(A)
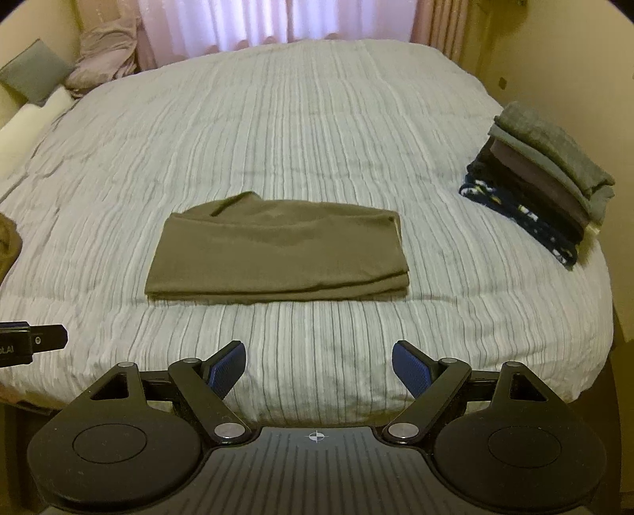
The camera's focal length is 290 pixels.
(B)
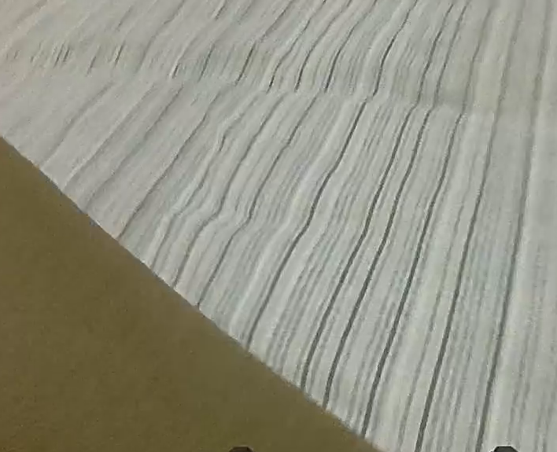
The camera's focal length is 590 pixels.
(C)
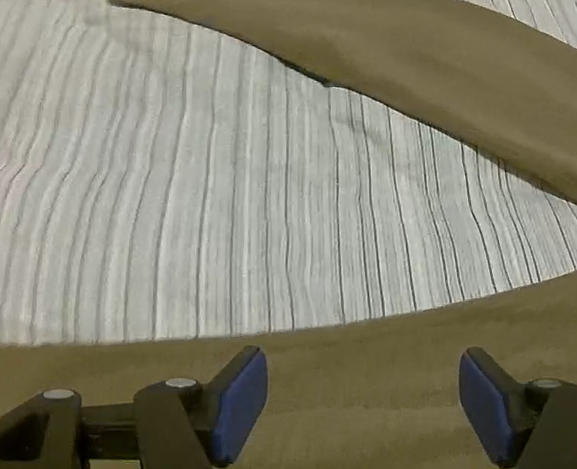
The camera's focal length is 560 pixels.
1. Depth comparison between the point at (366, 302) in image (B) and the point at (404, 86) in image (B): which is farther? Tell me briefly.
Farther: the point at (404, 86) in image (B)
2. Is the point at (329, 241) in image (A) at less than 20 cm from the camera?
No
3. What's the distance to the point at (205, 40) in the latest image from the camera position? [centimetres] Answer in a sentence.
The point at (205, 40) in the latest image sits about 49.1 cm away.
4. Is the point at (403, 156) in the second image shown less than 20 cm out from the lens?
No
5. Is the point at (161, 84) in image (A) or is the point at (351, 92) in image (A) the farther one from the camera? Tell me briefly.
The point at (161, 84) in image (A), by depth.
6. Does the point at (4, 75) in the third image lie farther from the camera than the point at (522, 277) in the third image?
Yes
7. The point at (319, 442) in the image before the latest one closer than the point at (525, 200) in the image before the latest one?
Yes
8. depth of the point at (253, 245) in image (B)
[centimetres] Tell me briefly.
Maybe 25.0 cm.
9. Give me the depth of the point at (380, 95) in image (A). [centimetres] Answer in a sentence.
Its depth is about 77.4 cm.
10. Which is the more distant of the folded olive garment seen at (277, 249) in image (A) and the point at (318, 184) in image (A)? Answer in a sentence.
It would be the point at (318, 184) in image (A).
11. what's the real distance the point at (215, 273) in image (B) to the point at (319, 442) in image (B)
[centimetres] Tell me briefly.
About 9.0 cm, straight-line.
